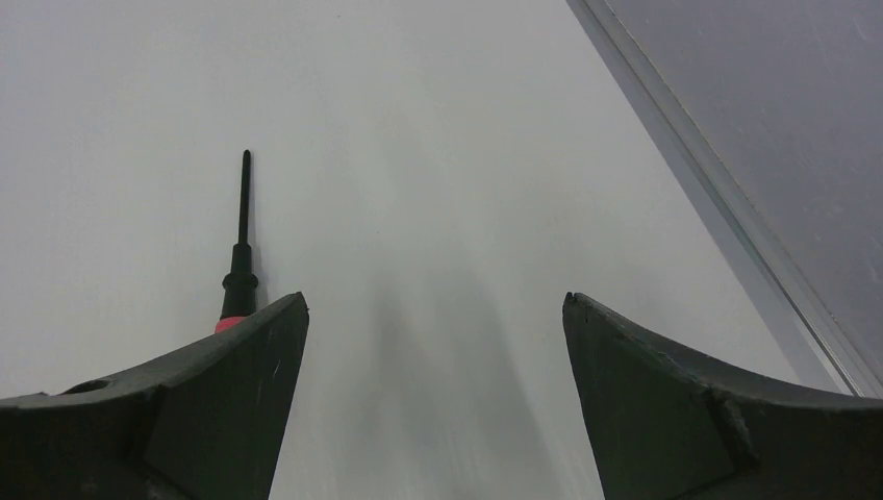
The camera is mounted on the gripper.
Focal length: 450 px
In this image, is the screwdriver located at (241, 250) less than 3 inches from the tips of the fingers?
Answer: no
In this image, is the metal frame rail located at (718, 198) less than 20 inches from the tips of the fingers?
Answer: yes
